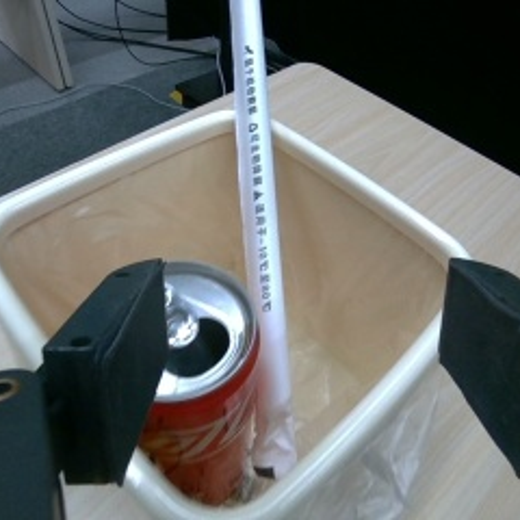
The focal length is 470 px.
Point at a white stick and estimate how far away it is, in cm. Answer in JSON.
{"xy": [276, 438], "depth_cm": 18.9}
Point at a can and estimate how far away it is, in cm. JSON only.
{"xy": [198, 427], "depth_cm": 15.4}
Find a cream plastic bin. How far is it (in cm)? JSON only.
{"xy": [141, 204], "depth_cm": 23.8}
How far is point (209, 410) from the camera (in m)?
0.151
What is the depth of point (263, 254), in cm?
20.7
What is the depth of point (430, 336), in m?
0.168
